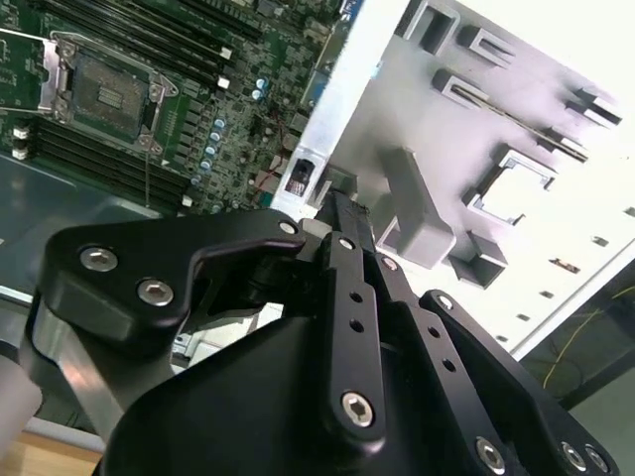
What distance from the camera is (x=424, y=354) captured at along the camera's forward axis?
83 mm

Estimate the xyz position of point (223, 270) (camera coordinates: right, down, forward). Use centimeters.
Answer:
(-2.2, 0.8, 9.6)

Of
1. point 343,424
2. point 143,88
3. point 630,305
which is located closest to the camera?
point 343,424

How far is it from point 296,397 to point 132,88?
1.074ft

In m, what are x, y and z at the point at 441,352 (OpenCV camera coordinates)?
(0.027, 0.026, 0.086)

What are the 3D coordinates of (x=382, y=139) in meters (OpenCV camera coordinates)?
(0.059, -0.087, 0.351)

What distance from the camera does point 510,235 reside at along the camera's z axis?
39.9 cm

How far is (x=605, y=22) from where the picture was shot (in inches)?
11.72

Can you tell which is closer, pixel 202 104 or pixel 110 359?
pixel 110 359

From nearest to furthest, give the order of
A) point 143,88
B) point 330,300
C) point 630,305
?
point 330,300 → point 143,88 → point 630,305

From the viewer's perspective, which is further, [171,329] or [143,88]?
[143,88]

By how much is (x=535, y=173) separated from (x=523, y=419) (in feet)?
1.045

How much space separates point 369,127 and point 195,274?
290 millimetres

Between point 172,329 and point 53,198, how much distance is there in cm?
34.1

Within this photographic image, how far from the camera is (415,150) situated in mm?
355

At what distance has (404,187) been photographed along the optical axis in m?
0.309

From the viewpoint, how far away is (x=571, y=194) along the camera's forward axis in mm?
378

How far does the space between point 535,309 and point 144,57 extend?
47.9cm

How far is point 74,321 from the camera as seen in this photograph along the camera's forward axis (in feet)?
0.222

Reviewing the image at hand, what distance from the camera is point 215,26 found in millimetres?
295

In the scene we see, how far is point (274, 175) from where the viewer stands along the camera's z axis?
32.8 cm

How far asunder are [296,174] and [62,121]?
0.258 meters

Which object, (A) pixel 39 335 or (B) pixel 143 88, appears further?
(B) pixel 143 88
